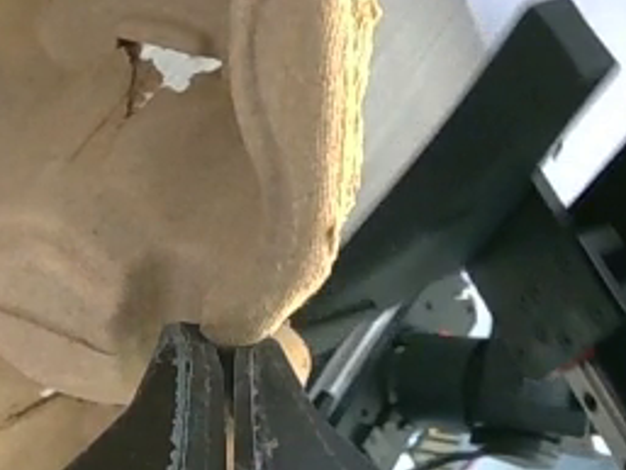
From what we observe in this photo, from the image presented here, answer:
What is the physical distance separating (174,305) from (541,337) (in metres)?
0.143

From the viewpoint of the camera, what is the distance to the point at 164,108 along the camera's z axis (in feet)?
0.529

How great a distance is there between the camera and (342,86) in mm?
112

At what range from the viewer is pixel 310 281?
129 millimetres

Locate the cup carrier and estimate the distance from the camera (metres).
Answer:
(25, 52), 0.164 metres

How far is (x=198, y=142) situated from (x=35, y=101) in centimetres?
3.1

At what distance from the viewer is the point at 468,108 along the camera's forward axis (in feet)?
0.725

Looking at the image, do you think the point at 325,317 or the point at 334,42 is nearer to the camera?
the point at 334,42

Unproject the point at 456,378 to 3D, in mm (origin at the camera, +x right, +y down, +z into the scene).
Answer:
(88, 89, 601)

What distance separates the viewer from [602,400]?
254 mm

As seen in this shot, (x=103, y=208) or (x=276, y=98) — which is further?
(x=103, y=208)

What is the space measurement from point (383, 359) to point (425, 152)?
41.0 centimetres

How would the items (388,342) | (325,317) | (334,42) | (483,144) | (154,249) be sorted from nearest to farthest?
(334,42) < (154,249) < (483,144) < (325,317) < (388,342)

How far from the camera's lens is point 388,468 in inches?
24.97

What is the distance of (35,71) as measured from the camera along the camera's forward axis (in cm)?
16.4

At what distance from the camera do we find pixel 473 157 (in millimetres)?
221

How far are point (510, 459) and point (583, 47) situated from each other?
40.1 centimetres

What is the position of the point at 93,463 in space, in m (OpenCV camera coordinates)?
(-0.021, 0.021, 0.088)
